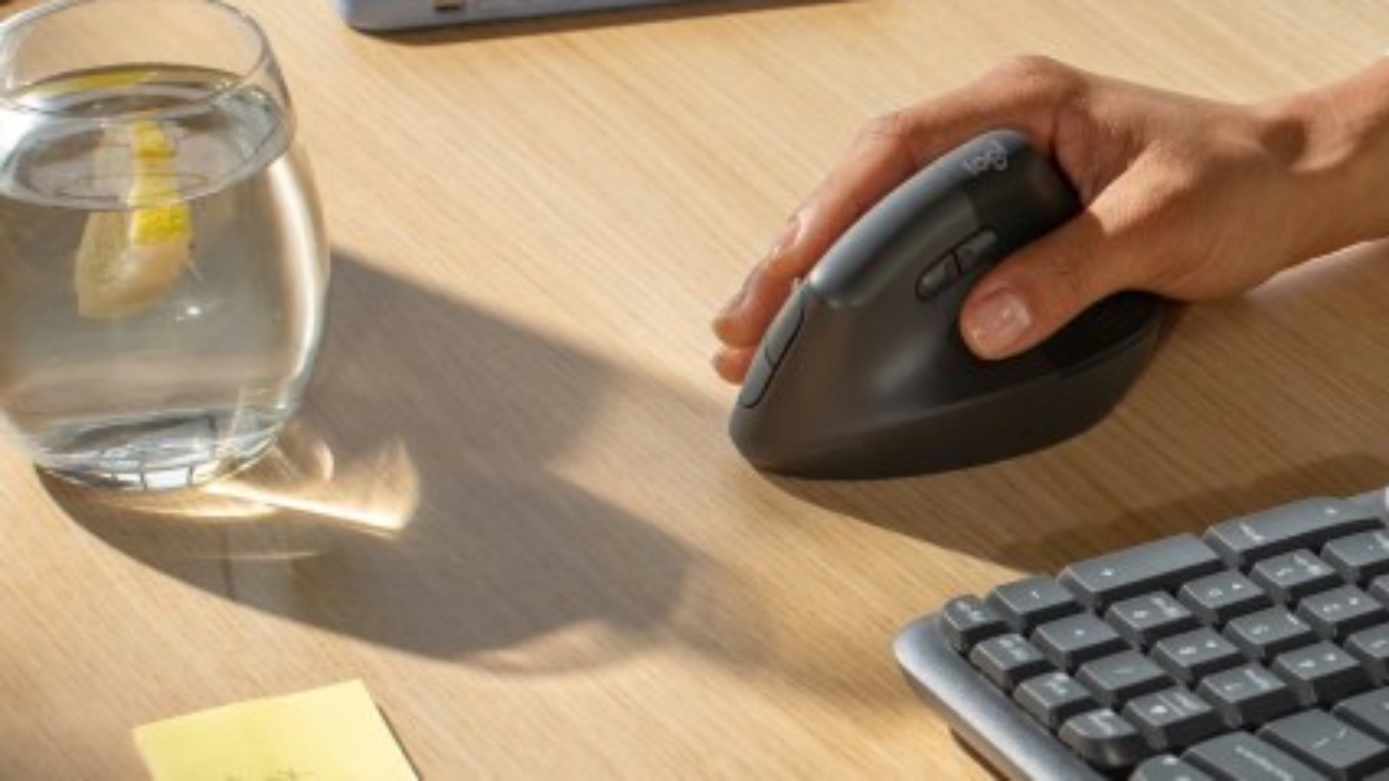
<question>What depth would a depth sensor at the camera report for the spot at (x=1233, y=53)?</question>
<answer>approx. 47.1 in</answer>
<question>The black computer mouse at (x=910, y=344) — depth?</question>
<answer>approx. 40.0 in</answer>
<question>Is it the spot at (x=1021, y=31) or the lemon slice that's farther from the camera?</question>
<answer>the spot at (x=1021, y=31)</answer>
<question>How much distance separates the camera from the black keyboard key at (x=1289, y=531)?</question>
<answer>approx. 38.3 in</answer>
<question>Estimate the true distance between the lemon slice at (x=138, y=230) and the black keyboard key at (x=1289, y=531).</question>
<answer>approx. 9.8 in</answer>
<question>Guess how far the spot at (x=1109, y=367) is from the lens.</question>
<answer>approx. 41.2 in</answer>
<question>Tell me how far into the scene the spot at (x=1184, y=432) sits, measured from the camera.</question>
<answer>approx. 41.1 in</answer>
